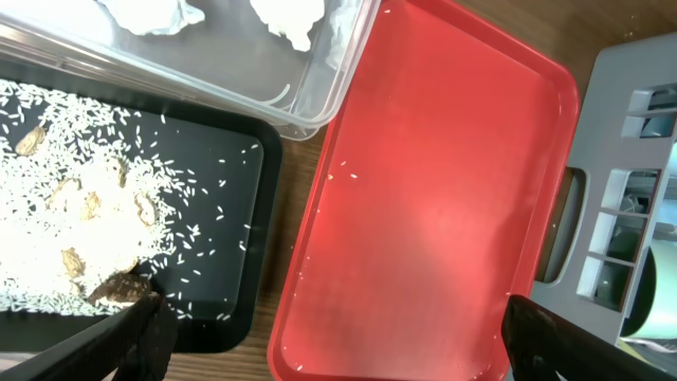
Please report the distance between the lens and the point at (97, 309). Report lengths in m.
approx. 0.265 m
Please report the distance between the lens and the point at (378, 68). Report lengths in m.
approx. 0.334 m
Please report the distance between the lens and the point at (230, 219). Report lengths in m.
approx. 0.297 m
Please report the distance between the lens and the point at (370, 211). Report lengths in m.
approx. 0.344 m
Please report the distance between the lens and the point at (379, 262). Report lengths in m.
approx. 0.352 m
